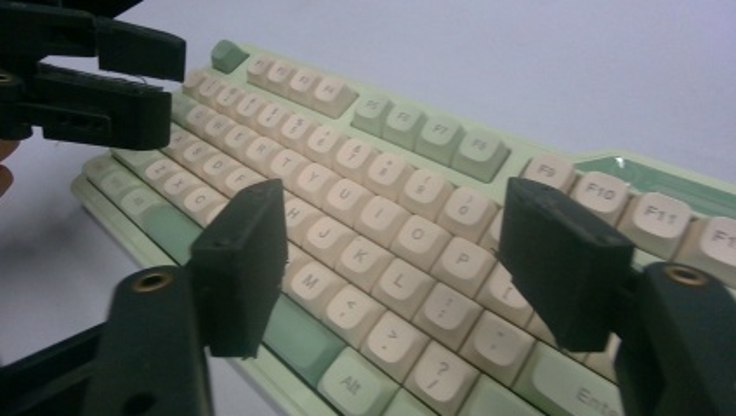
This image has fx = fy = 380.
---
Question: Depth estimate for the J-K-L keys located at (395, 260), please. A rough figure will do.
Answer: roughly 142 mm

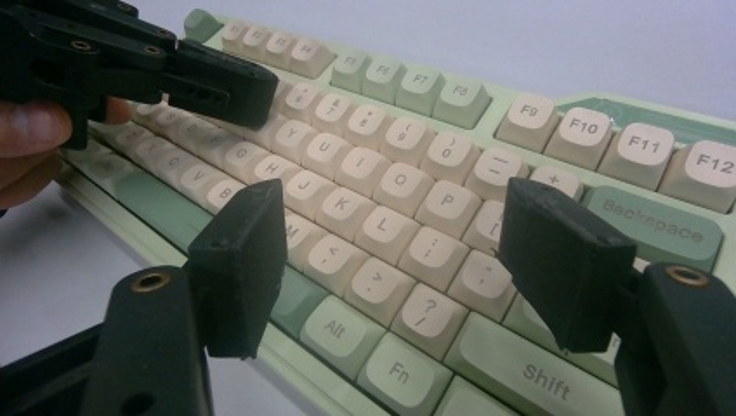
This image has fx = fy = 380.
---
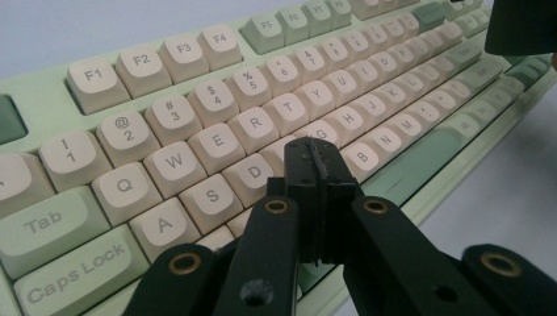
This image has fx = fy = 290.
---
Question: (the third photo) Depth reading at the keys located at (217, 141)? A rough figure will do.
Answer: roughly 115 mm

